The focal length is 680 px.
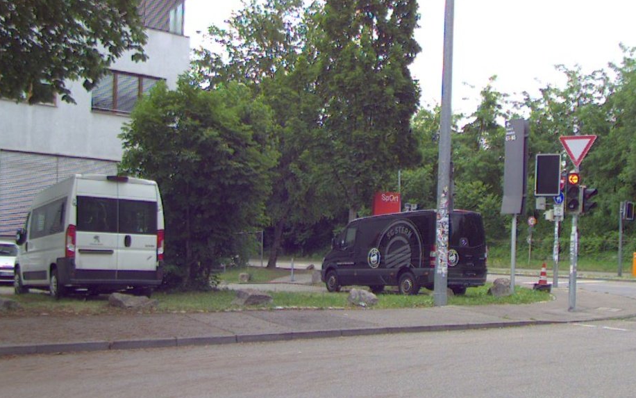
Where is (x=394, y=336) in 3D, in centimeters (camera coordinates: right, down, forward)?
(124, 216, 1115)

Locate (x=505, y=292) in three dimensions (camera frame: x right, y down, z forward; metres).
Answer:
(4.93, 2.40, 18.17)

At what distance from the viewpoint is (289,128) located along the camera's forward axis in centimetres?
2745

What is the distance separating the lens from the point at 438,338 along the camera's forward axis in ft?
36.0

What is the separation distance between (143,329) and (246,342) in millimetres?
1590

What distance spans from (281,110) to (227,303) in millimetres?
16331

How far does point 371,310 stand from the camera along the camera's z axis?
13.8 meters

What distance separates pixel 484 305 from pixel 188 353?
8.56m

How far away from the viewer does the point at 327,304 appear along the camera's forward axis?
14422 millimetres

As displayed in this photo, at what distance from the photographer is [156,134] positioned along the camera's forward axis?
658 inches

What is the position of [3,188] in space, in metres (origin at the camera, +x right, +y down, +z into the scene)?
(-12.74, -0.42, 27.04)

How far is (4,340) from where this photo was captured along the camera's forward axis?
8656 mm

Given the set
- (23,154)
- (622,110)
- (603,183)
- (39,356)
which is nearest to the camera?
(39,356)

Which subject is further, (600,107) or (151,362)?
(600,107)

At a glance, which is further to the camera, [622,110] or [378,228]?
[622,110]

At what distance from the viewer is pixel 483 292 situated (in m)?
18.0

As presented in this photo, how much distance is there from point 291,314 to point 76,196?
480cm

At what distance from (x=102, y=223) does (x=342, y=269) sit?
9.63m

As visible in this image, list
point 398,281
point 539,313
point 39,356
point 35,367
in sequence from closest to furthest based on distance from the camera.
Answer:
1. point 35,367
2. point 39,356
3. point 539,313
4. point 398,281

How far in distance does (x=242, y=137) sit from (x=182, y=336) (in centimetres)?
766

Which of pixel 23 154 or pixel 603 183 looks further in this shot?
pixel 603 183

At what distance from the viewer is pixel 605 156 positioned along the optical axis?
4859 centimetres

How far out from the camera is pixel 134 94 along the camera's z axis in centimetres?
1839
